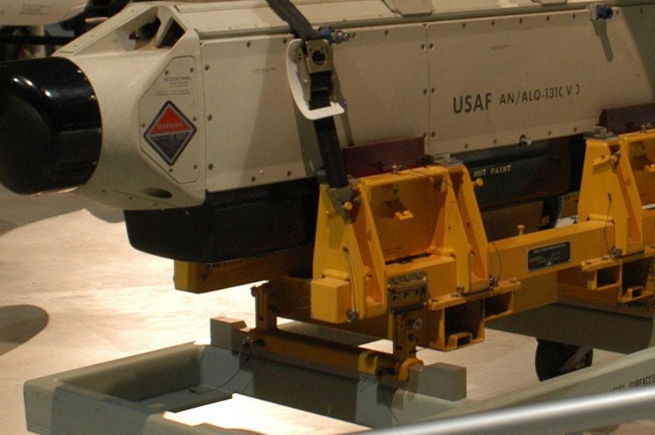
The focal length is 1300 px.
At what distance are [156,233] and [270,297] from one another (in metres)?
0.46

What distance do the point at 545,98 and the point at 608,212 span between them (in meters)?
0.44

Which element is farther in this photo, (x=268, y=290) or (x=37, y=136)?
(x=268, y=290)

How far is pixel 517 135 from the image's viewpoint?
4.28 meters

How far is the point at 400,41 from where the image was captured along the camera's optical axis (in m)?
3.92

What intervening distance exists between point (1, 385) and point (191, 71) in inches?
82.2

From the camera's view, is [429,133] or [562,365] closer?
[429,133]

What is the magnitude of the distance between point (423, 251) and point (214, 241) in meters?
0.63

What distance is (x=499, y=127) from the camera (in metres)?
4.22

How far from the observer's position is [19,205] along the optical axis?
26.7 ft

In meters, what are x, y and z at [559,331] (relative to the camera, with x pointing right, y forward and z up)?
(0.82, 4.60, -0.41)

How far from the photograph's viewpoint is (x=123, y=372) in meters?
4.12

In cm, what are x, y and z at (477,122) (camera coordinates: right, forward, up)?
(48, 415, 31)

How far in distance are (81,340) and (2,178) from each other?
2.15 metres

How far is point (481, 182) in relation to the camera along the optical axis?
418 cm

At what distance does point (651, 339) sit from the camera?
436 centimetres

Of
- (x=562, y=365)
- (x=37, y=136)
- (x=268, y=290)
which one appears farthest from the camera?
(x=562, y=365)

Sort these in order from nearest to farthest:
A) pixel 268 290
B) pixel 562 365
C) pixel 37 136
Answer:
1. pixel 37 136
2. pixel 268 290
3. pixel 562 365

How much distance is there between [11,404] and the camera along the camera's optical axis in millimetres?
4982

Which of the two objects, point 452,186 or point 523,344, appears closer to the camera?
point 452,186

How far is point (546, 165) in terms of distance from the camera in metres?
4.56

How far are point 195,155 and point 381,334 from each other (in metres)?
0.77

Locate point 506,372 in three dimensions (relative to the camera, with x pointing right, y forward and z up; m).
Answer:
(0.70, 5.06, -0.60)
